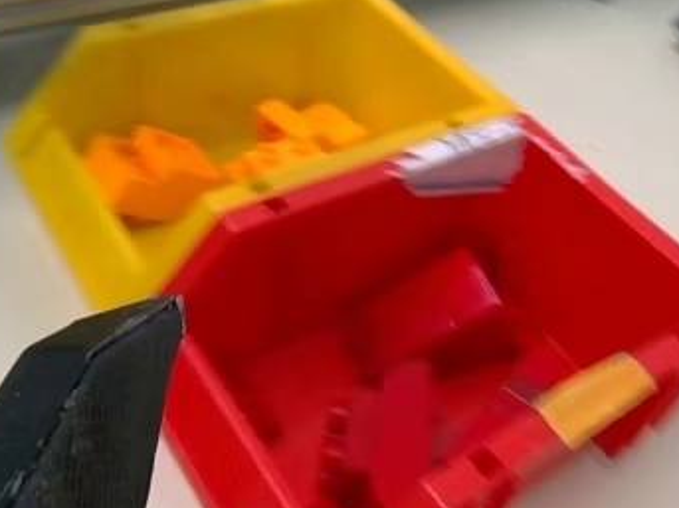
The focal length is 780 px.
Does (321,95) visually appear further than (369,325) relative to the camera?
Yes

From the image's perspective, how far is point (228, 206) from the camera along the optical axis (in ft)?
0.845

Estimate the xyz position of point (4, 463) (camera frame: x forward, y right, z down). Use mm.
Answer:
(63, -26, 17)

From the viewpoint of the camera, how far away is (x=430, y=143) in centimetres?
29.6

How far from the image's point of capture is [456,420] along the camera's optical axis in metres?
0.294

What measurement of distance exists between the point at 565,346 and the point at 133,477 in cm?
26.6

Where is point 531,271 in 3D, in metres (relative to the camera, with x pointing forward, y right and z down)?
(0.326, 0.082, 0.008)

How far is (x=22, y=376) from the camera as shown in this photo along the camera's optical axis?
2.90 inches

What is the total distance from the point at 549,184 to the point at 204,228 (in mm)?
140

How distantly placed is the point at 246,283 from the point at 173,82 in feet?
0.398

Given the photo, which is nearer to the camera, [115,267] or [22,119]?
[115,267]

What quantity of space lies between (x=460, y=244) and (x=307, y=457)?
0.380ft

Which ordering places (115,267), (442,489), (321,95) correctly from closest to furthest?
1. (442,489)
2. (115,267)
3. (321,95)

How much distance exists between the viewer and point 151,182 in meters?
0.328

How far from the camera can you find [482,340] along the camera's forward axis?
0.304 metres

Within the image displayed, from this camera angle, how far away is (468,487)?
0.206 meters

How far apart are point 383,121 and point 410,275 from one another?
0.310ft

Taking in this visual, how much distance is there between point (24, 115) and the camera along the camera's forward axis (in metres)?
0.326

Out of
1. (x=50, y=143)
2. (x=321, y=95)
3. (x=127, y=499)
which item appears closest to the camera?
(x=127, y=499)

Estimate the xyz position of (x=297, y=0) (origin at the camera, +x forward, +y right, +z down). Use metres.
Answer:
(0.359, -0.019, -0.117)

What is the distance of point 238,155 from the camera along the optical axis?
15.02 inches

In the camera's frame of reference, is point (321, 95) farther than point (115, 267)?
Yes

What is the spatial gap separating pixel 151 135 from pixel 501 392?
0.184 metres
